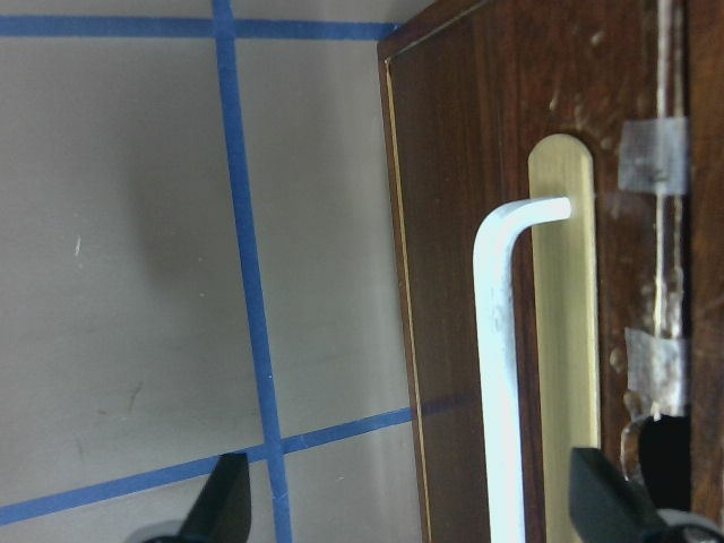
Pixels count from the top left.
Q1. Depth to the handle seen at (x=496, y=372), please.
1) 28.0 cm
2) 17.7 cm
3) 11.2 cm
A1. 2

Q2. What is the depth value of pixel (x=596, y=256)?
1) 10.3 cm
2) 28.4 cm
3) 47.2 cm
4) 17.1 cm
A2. 4

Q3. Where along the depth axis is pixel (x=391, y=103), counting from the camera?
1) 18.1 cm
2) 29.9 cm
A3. 2

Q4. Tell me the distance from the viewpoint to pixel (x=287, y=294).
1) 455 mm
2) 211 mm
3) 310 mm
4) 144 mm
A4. 3

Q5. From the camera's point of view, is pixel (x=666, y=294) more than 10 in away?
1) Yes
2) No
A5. 2

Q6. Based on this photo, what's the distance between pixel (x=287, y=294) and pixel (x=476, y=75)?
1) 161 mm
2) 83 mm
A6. 1

